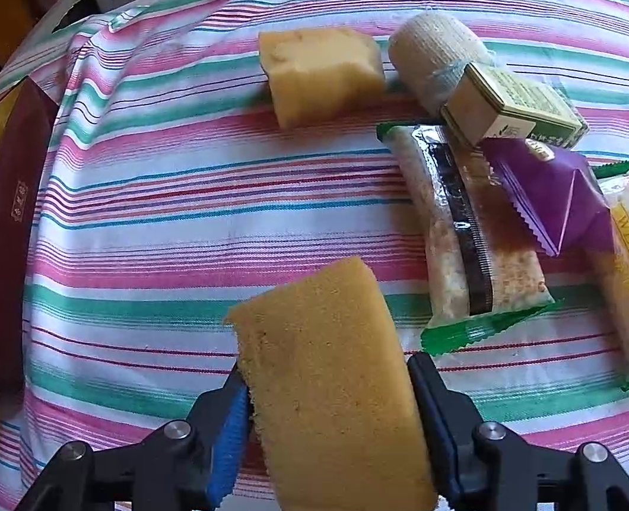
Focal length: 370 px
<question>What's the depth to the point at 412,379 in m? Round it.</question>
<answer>roughly 0.10 m</answer>
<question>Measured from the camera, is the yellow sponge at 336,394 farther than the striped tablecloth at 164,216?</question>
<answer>no</answer>
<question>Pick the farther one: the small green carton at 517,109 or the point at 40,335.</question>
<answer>the point at 40,335</answer>
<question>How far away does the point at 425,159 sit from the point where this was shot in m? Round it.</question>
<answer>roughly 0.15 m</answer>
